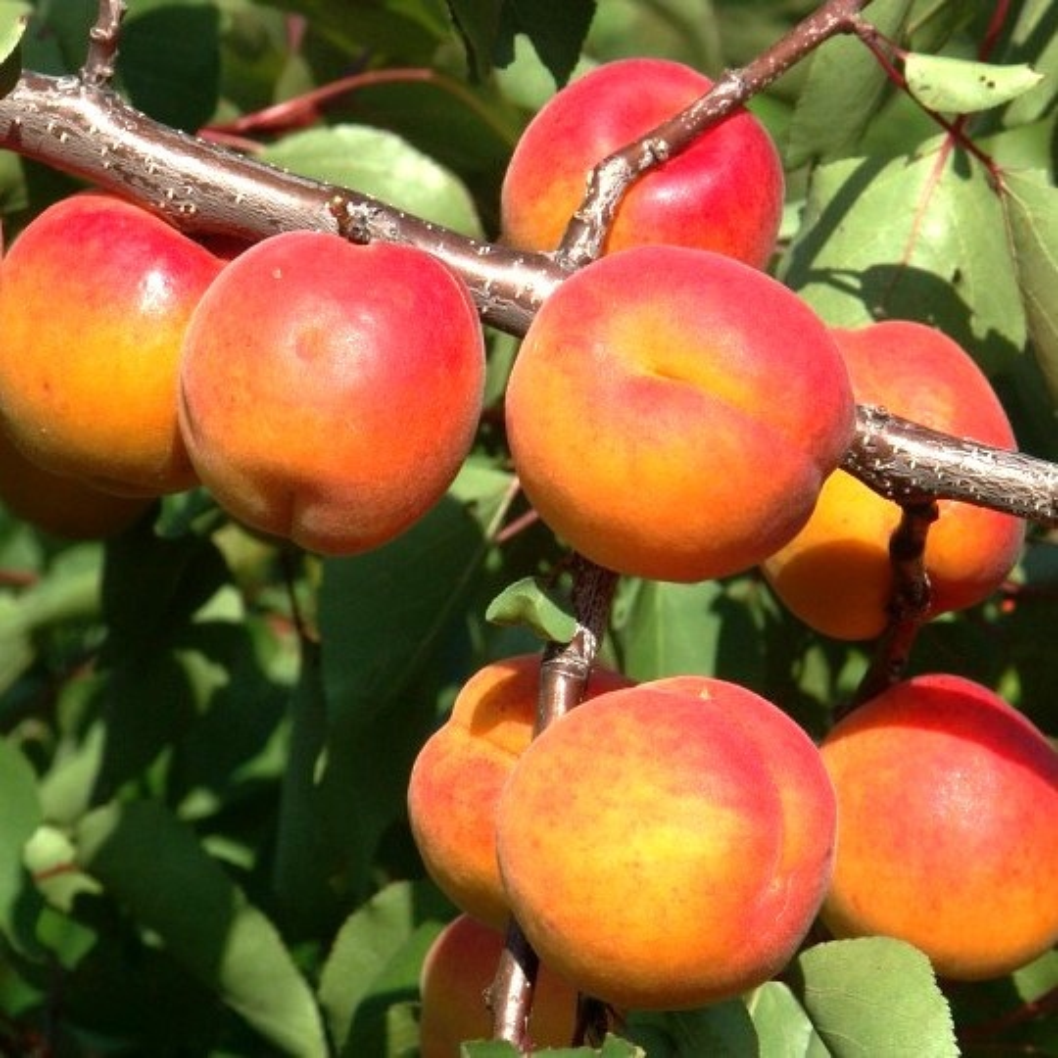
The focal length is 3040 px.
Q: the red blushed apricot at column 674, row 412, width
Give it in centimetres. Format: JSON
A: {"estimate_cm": 4.7}
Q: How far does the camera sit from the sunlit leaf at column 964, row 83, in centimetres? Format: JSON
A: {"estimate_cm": 46.3}
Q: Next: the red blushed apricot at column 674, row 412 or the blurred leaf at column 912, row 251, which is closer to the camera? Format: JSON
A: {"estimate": "red blushed apricot"}
